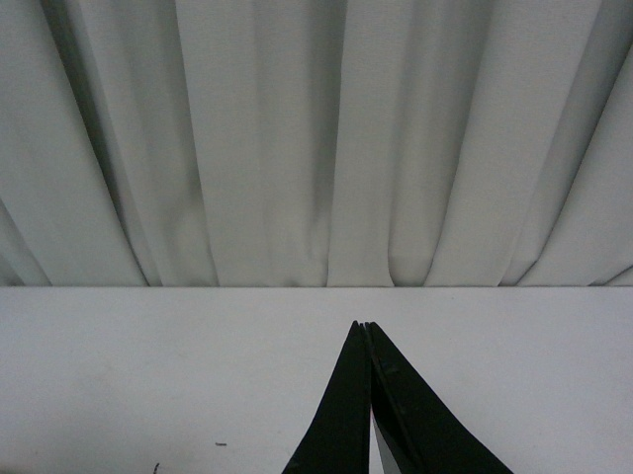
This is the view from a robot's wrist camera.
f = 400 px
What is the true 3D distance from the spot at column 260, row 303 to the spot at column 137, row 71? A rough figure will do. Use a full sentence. Going straight from the spot at column 260, row 303 to the spot at column 137, row 71 covers 27 centimetres.
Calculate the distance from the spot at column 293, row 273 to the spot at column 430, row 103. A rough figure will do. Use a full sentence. Going straight from the spot at column 293, row 273 to the spot at column 430, row 103 covers 24 centimetres.
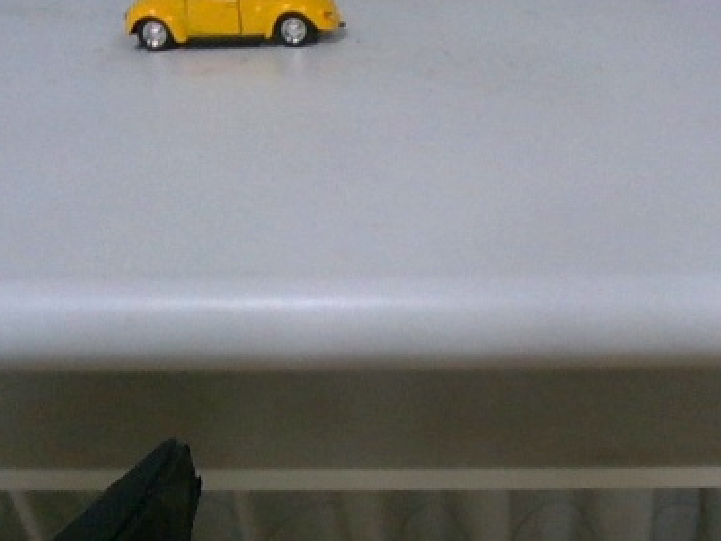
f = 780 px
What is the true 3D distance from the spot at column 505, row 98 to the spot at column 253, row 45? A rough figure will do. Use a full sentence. Going straight from the spot at column 505, row 98 to the spot at column 253, row 45 covers 16 centimetres.
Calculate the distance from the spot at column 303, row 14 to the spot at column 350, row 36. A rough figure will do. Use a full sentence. Going straight from the spot at column 303, row 14 to the spot at column 350, row 36 covers 3 centimetres.
